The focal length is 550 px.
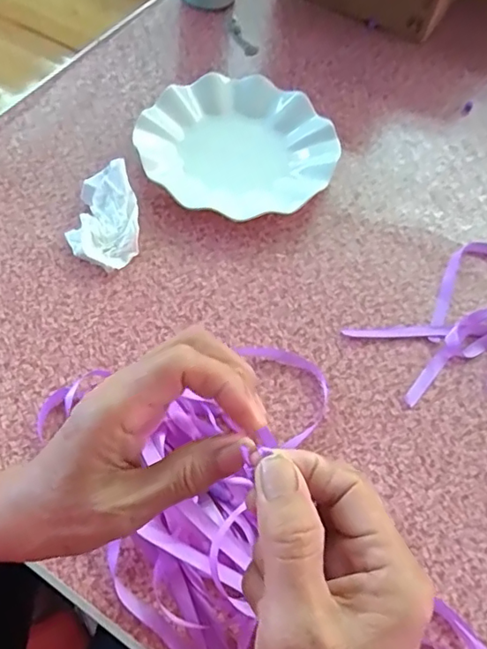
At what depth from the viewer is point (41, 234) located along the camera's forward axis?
1.531 feet

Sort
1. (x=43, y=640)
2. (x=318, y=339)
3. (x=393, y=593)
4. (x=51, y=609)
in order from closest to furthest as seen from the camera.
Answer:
1. (x=393, y=593)
2. (x=318, y=339)
3. (x=43, y=640)
4. (x=51, y=609)

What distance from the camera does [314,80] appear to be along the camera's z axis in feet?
1.985

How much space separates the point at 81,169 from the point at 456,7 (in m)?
0.509

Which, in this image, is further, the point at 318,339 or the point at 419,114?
the point at 419,114

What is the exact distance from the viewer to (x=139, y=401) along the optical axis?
0.758ft

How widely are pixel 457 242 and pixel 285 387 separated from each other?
0.221 meters

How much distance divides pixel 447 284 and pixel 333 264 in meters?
0.099

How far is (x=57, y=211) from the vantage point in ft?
1.578

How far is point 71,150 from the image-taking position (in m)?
0.520

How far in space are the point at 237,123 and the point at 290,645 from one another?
47.9 centimetres

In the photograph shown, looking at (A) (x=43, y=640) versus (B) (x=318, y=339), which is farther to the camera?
(A) (x=43, y=640)

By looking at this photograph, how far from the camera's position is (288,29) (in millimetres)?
644

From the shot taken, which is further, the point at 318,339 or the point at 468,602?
the point at 318,339

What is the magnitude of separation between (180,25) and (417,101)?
28.1 centimetres

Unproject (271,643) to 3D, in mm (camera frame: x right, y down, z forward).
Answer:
(10, 113, 193)

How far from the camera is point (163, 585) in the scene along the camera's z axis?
33.9 cm

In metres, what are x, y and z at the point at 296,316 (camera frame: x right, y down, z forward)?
(0.043, -0.007, 0.455)

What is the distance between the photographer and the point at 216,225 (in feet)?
1.608

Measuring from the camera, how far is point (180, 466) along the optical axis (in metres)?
0.234

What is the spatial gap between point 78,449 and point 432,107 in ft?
1.780

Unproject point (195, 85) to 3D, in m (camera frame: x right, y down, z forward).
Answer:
(-0.049, -0.240, 0.550)

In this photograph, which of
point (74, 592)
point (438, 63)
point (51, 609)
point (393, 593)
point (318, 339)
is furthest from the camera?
point (51, 609)
